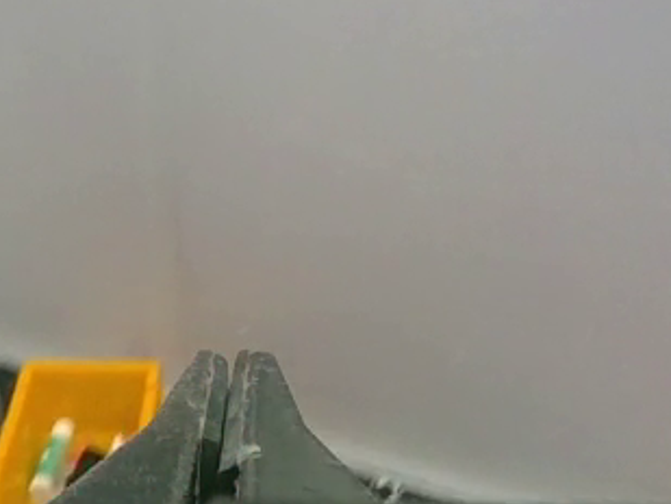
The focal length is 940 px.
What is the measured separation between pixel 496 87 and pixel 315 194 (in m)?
0.168

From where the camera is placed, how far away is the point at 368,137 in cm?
70.1

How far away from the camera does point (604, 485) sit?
2.555 ft

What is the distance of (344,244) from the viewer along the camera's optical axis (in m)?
0.753

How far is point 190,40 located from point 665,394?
446 millimetres

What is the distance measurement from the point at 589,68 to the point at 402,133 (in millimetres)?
139

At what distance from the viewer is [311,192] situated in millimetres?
741

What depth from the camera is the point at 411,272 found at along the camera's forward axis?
745mm

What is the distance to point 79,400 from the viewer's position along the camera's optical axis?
818 millimetres

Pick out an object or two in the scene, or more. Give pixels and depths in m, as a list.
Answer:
- wall (552, 57): 0.628 m

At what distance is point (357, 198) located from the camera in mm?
730

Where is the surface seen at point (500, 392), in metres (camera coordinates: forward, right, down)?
(0.770, 0.132, 0.114)

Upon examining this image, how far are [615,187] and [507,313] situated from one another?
0.134 meters

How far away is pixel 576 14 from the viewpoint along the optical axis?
610mm

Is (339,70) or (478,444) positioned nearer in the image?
(339,70)

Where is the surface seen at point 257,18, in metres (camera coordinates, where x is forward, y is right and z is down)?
(0.684, -0.057, -0.169)

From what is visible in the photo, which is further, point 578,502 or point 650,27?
point 578,502

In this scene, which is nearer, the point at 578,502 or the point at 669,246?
the point at 669,246
